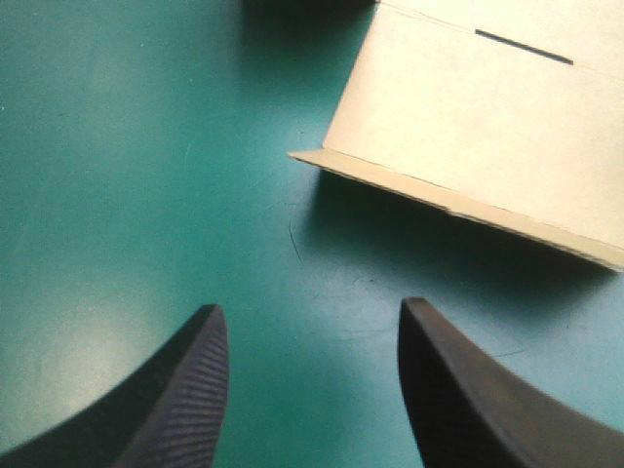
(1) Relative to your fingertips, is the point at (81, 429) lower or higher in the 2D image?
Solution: Lower.
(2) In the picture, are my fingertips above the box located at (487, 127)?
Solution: No.
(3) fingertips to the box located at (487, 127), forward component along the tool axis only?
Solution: 17.1 centimeters.
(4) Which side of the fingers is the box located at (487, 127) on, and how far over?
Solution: Right: 10.2 centimeters.
